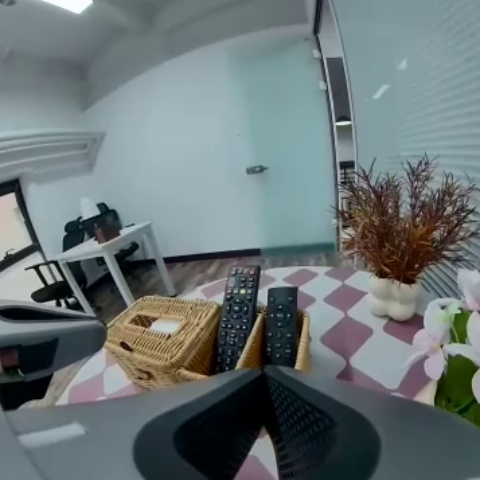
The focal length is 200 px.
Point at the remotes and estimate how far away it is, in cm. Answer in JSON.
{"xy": [240, 316], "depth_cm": 27.0}
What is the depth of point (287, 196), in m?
2.100
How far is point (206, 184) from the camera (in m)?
2.183
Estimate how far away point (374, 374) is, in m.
0.250
